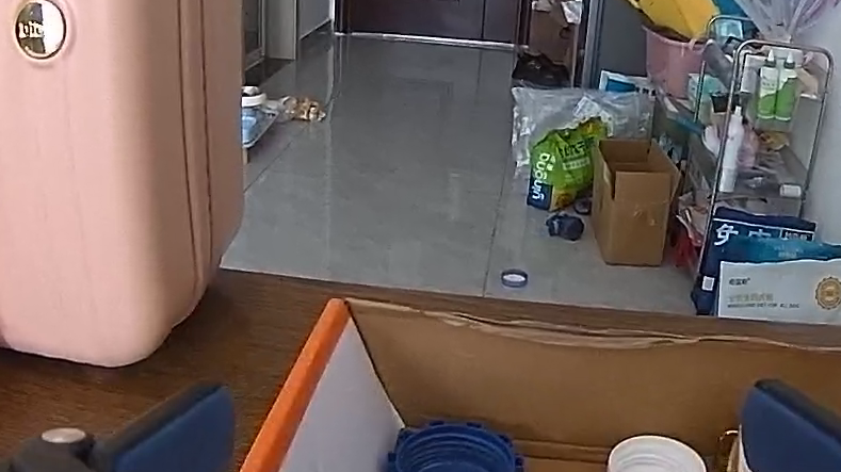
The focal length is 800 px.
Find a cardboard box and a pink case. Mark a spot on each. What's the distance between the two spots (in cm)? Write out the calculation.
Cardboard box: at (633, 171), depth ≈ 226.0 cm
Pink case: at (53, 205), depth ≈ 31.1 cm
Difference in the image plane ≈ 60.4 cm
Depth difference = 226.0 - 31.1 = 194.9 cm
Distance = sqrt(difference in the image plane^2 + depth difference^2) = sqrt(60.4^2 + 194.9^2) = 204.0 cm
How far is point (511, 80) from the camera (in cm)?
388.0
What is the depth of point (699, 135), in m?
2.09
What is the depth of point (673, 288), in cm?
202.5
